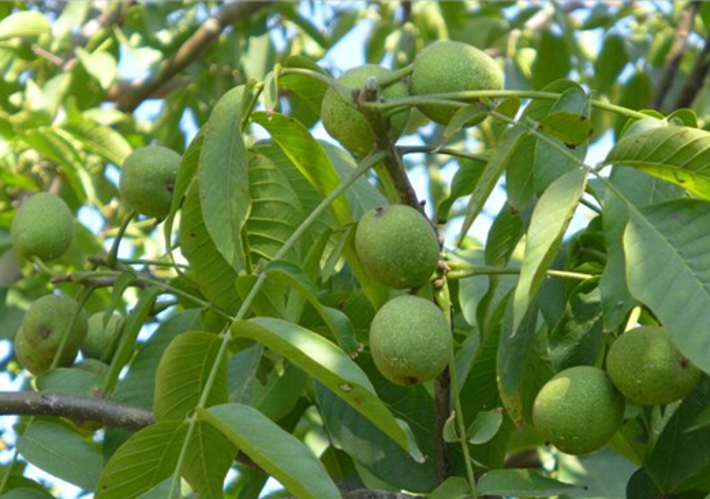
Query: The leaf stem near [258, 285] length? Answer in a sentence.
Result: The estimate for the length of the leaf stem near [258, 285] is 8.4 in.
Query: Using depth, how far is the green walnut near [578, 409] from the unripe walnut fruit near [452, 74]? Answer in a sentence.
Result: The straight-line distance between the green walnut near [578, 409] and the unripe walnut fruit near [452, 74] is 7.8 in.
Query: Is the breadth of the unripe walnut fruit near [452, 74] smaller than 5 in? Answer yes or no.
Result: yes
